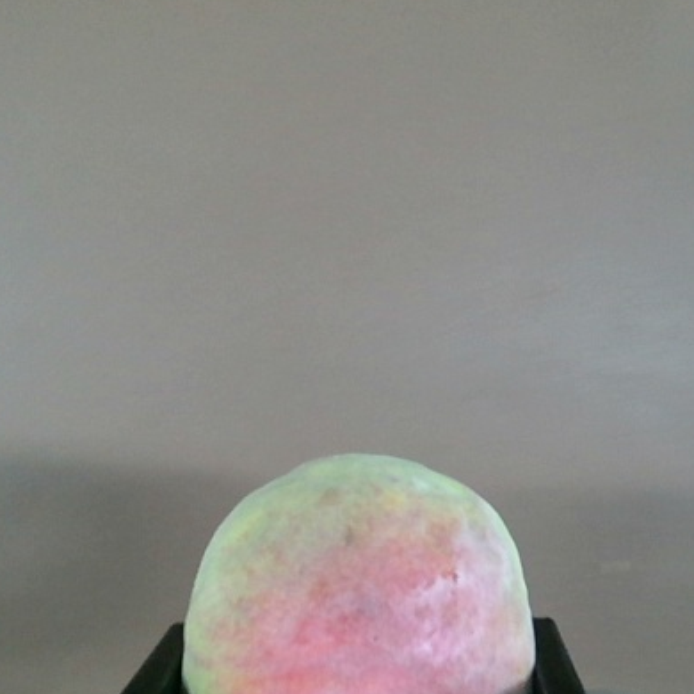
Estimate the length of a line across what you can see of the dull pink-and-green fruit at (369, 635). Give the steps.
Actual size ~ 6.5 cm
Endpoints: (185, 635), (531, 635)
Size in the image = 531 - 185 = 346 px
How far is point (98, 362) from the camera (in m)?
0.31
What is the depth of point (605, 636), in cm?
34.2
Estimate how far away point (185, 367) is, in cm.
31.5
